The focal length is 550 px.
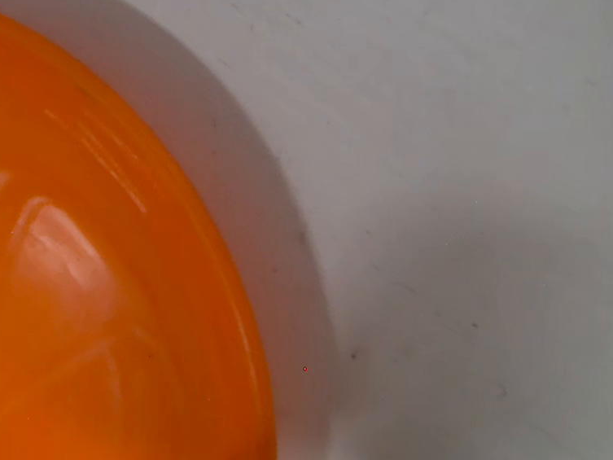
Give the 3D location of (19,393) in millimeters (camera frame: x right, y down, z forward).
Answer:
(-58, 31, 112)

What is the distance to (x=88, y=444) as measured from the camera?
11.2cm

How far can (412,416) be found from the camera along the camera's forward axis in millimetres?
106

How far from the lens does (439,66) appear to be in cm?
9.5

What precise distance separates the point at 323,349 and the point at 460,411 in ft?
0.092

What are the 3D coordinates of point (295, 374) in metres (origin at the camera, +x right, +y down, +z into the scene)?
(-0.002, 0.027, 0.109)

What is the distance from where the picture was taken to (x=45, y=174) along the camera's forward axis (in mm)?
101

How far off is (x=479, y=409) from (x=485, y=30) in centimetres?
6.4

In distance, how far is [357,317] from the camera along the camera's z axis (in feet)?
0.343

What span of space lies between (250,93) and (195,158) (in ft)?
0.051

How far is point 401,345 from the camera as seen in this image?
0.104 meters

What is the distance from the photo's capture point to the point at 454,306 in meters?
0.101

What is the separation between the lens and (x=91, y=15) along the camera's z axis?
10.4cm

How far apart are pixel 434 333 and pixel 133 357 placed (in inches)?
2.28

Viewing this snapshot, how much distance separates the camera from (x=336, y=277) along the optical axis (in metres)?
0.104

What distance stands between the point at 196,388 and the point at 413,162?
0.185 feet

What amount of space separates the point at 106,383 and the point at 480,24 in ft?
0.306

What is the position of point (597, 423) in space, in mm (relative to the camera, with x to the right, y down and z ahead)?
(53, 33, 99)
